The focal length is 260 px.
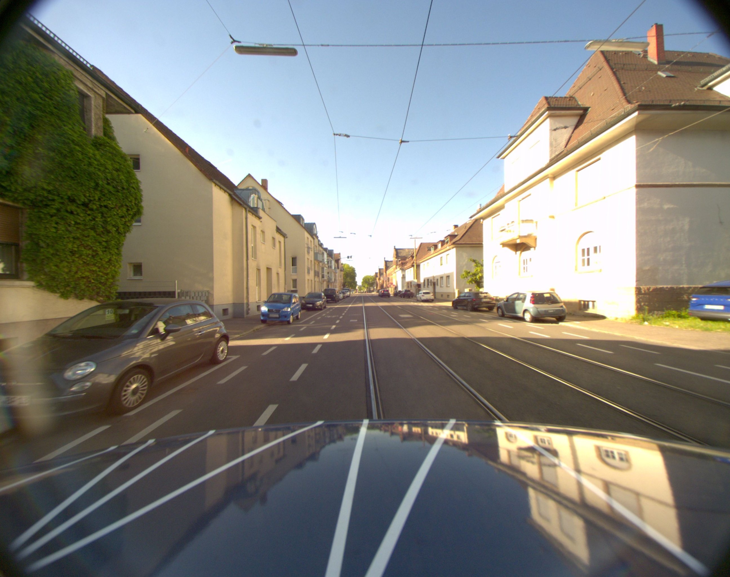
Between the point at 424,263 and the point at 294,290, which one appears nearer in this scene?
the point at 294,290

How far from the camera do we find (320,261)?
39882 millimetres

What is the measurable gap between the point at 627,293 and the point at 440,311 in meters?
10.1

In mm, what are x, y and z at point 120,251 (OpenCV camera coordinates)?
(-6793, -1105, 7071)

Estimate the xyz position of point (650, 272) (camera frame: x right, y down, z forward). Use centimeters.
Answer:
(1187, -77, 1072)

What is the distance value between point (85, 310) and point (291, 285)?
2501 centimetres

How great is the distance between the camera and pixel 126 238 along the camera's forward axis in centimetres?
723

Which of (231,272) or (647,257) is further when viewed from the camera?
(231,272)

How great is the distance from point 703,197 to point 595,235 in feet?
11.7

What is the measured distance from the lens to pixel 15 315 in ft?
17.1

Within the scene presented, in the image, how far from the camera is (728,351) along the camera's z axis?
22.8 ft

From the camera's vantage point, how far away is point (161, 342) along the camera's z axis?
3979 mm

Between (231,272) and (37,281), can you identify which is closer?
(37,281)

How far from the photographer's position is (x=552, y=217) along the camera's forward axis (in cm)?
1506

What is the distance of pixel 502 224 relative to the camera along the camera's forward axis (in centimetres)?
2081

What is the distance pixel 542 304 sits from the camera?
38.6ft

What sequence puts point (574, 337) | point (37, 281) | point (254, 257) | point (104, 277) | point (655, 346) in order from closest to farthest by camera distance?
1. point (37, 281)
2. point (104, 277)
3. point (655, 346)
4. point (574, 337)
5. point (254, 257)

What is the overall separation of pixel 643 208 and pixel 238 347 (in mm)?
16635

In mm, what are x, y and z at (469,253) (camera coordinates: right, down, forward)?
(12495, -4617, 31219)

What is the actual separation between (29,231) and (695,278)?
2155cm

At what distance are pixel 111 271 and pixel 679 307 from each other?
67.1ft

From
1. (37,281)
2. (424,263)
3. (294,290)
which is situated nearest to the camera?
(37,281)

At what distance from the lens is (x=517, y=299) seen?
1295 centimetres
